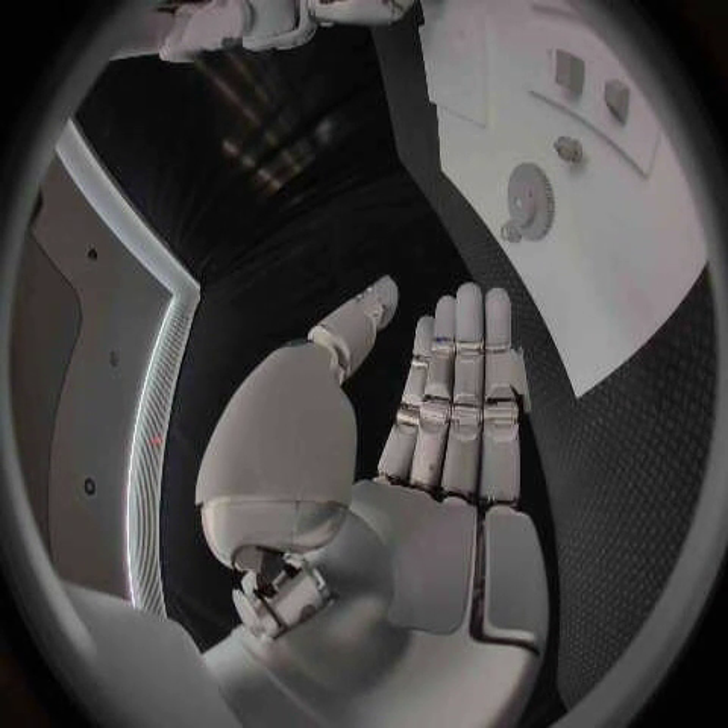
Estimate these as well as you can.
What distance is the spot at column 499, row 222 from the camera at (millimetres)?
211 mm
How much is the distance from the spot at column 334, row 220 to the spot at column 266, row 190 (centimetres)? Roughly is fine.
57 cm
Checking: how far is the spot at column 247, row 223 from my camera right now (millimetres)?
1376 mm
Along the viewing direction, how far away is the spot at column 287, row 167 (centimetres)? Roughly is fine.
115 cm
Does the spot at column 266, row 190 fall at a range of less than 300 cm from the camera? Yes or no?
yes
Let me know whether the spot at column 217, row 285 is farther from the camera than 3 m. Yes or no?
no
